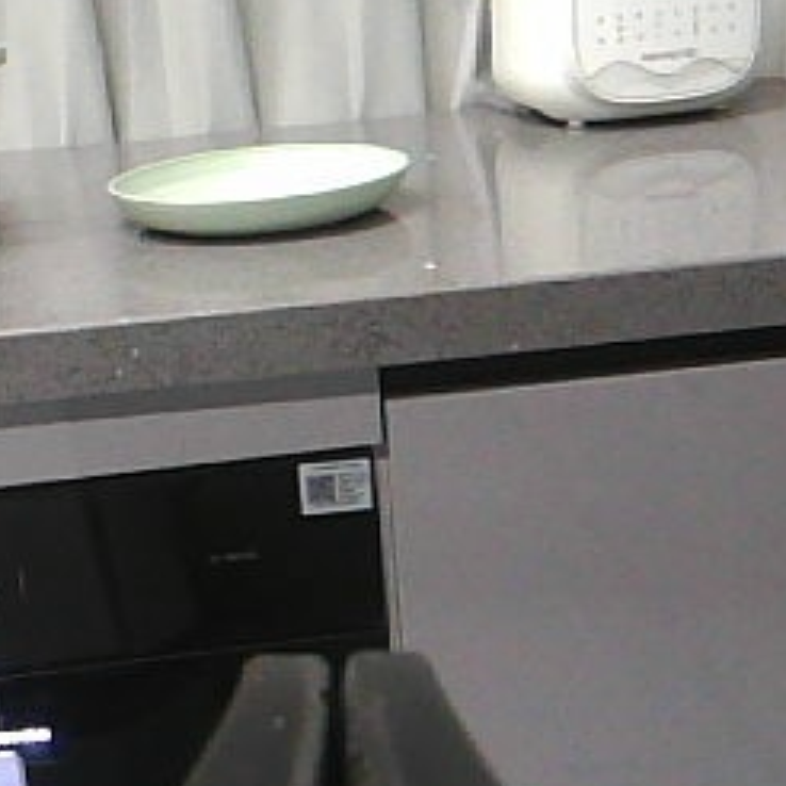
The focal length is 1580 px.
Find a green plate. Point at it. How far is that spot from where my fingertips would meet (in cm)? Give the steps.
Where the fingertips would meet: pixel (341, 776), depth ~ 12.0 cm
Green plate: pixel (186, 193), depth ~ 103.5 cm
Forward = object depth - fingertip depth = 103.5 - 12.0 = 91.5 cm
Right of the fingertips ~ -10.1 cm
Down from the fingertips ~ -15.3 cm
Distance = sqrt(forward**2 + right**2 + down**2) = sqrt(91.5**2 + (-10.1)**2 + (-15.3)**2) = 93.3 cm
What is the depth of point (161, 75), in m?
1.396
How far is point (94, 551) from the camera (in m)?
0.850
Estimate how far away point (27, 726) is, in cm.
86.7
